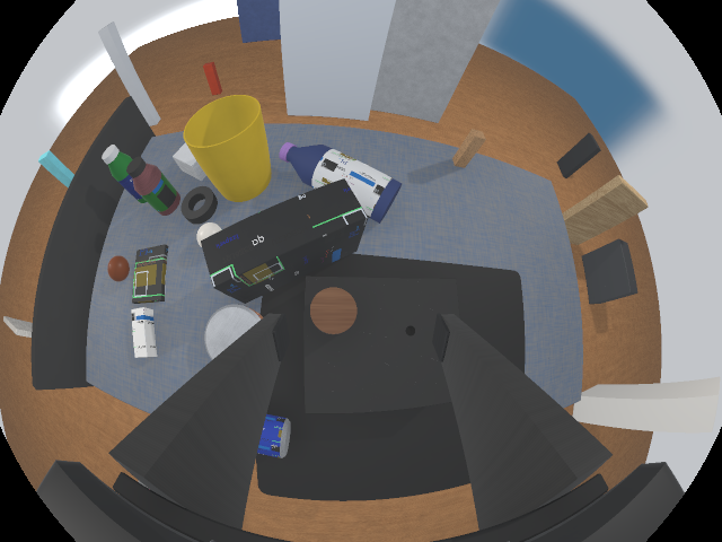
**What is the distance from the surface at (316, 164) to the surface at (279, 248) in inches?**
6 inches

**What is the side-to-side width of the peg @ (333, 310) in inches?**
2 inches

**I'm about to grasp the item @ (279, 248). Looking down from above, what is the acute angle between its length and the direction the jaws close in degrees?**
28°

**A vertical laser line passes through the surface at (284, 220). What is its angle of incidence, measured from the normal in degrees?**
0°

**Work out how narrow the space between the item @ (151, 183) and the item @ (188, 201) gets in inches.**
1 inch

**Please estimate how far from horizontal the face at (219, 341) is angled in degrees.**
0°

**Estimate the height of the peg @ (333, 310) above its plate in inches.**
1 inch

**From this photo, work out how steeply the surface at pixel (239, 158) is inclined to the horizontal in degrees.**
89°

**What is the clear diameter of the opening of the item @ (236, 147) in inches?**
4 inches

